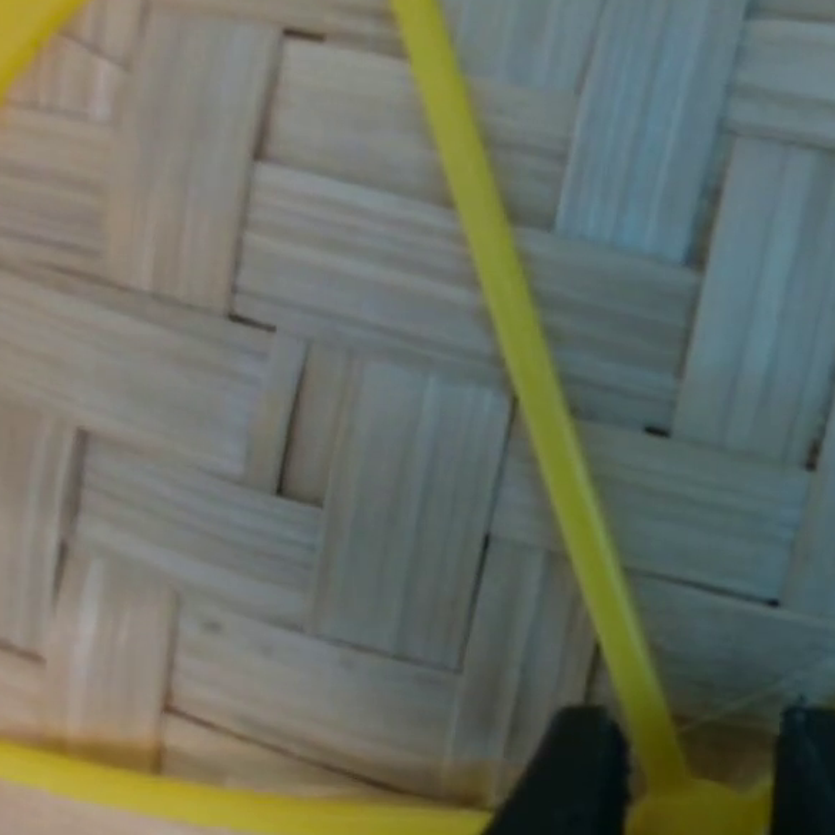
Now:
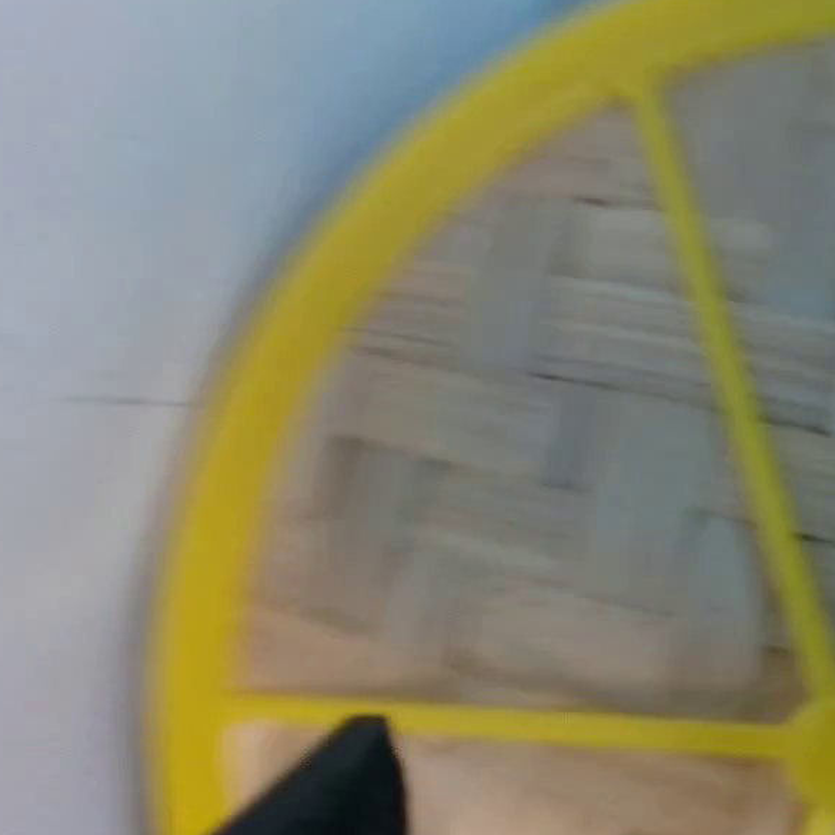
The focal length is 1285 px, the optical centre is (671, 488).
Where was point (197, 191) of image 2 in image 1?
out of view
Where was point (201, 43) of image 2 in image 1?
out of view
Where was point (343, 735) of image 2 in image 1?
on the gripper
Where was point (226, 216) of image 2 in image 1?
out of view
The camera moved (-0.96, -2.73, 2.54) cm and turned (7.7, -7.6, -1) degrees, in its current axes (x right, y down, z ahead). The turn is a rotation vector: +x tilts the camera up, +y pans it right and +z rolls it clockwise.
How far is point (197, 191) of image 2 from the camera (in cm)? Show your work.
Match in image 1: out of view, so can't triangulate
Depth ≈ 19.9 cm
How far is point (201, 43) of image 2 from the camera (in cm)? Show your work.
Match in image 1: out of view, so can't triangulate
Depth ≈ 19.3 cm
